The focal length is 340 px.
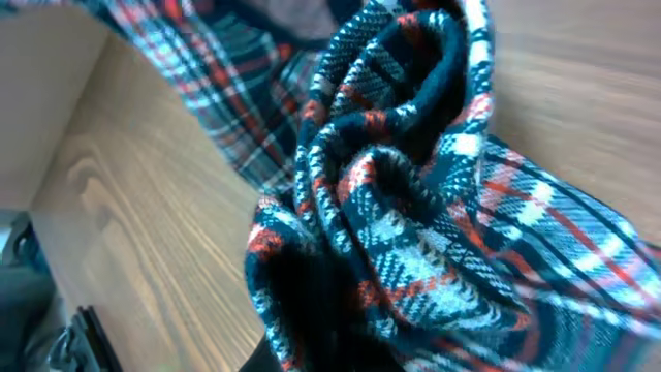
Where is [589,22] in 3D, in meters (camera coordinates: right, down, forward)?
(0.179, -0.111, 0.226)

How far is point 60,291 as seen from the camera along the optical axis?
0.56 metres

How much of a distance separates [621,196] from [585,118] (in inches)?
2.13

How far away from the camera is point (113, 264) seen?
48.8 centimetres

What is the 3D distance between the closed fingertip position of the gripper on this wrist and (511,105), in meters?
0.22

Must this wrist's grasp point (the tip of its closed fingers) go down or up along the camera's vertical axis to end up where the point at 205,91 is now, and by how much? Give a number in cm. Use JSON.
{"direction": "up", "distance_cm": 8.3}

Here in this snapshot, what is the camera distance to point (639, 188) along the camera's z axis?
0.19 meters

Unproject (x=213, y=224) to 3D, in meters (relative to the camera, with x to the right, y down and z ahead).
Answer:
(-0.131, 0.046, 0.386)

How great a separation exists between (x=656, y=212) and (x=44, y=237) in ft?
2.85

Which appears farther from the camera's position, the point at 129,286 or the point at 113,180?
the point at 113,180

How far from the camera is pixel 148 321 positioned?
414mm

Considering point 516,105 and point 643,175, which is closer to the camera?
point 643,175

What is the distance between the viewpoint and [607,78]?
0.21 m

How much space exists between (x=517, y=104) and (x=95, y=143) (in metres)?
0.67

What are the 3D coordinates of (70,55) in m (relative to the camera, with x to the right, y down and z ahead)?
(-0.512, -0.260, 0.663)

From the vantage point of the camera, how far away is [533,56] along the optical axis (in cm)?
24.1

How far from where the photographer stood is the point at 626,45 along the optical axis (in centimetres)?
21.3

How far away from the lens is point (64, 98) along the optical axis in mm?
688

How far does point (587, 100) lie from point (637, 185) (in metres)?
0.06

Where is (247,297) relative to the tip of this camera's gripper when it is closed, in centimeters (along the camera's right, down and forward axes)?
(-8.0, 7.7, 24.1)

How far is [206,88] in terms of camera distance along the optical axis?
17.0 centimetres

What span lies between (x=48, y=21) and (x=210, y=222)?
22.40 inches

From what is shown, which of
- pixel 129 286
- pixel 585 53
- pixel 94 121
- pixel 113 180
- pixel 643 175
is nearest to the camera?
pixel 643 175

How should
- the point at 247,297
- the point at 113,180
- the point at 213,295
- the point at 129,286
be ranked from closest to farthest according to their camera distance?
the point at 247,297 → the point at 213,295 → the point at 129,286 → the point at 113,180

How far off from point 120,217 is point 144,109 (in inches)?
6.90

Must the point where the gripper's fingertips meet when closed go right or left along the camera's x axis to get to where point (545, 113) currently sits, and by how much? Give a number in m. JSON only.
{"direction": "right", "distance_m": 0.151}
